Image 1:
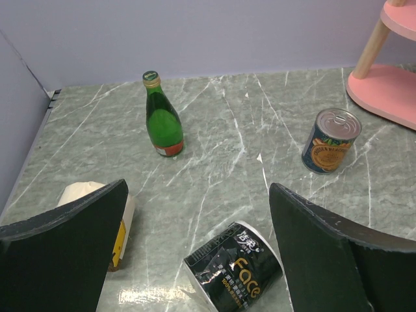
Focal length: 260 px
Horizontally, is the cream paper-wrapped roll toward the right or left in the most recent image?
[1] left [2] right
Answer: 1
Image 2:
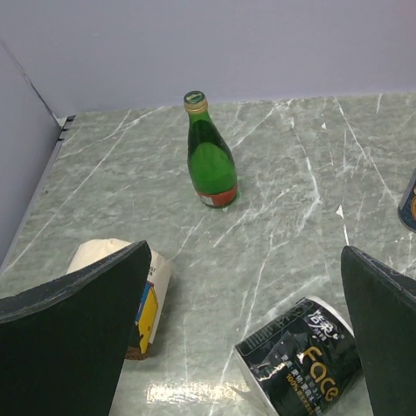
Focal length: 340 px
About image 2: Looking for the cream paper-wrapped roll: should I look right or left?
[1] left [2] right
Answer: 1
